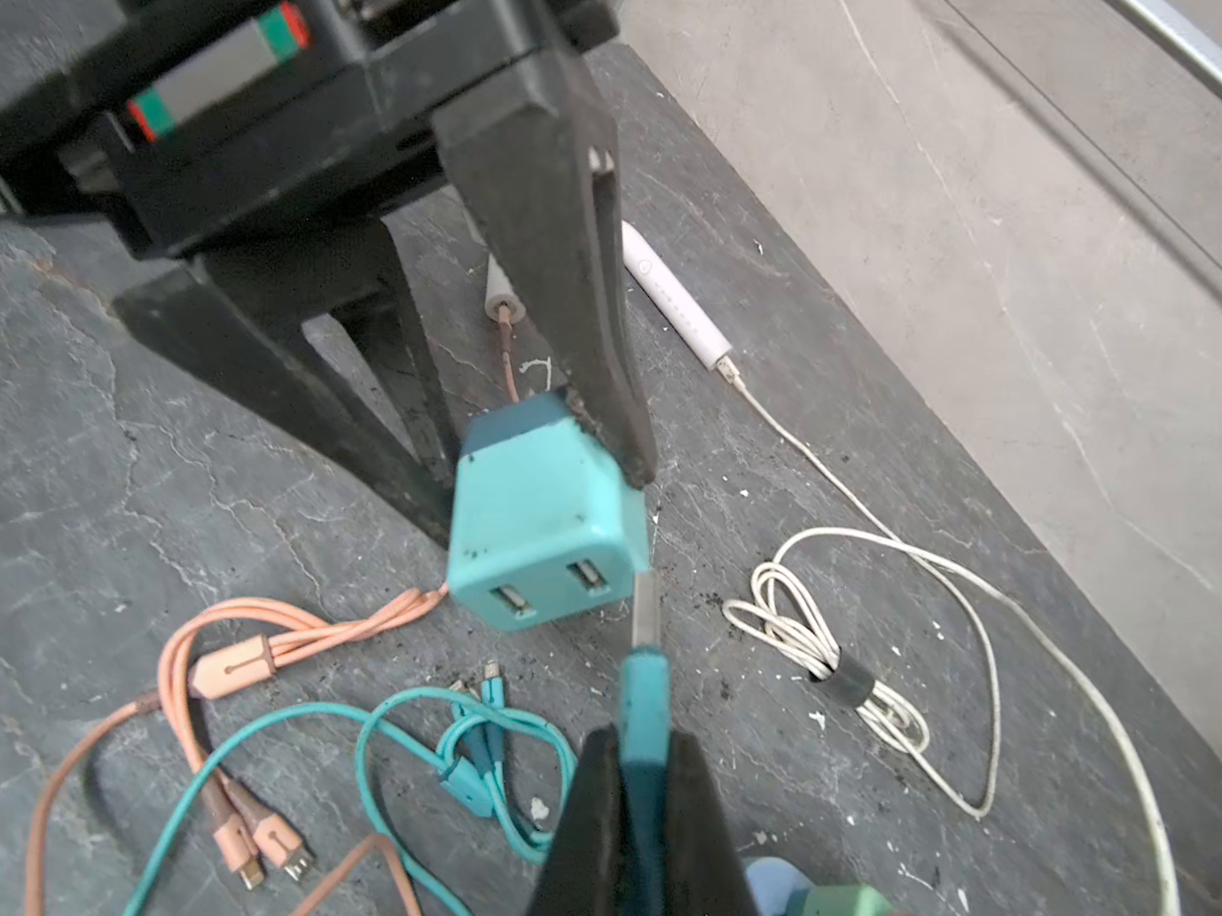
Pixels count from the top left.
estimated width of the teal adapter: 3.9 centimetres.
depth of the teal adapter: 12.2 centimetres.
